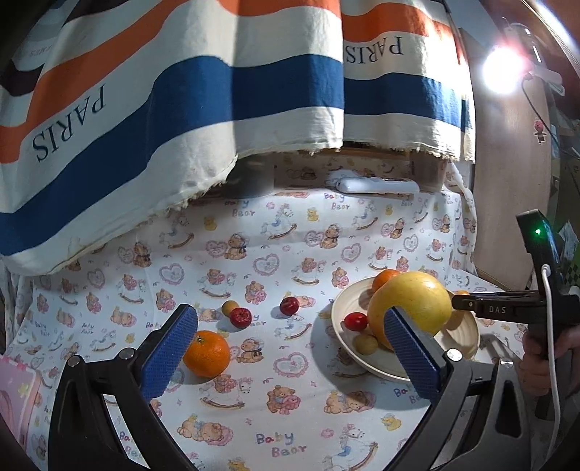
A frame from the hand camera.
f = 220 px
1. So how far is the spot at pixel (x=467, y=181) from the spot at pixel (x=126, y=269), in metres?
0.669 m
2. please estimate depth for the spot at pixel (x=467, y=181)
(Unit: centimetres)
37.5 cm
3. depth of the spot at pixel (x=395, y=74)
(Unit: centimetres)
21.9 cm
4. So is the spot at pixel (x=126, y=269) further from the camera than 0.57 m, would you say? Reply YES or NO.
NO
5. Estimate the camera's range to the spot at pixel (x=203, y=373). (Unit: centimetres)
17.3 cm
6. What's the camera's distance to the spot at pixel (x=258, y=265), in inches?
11.7 in
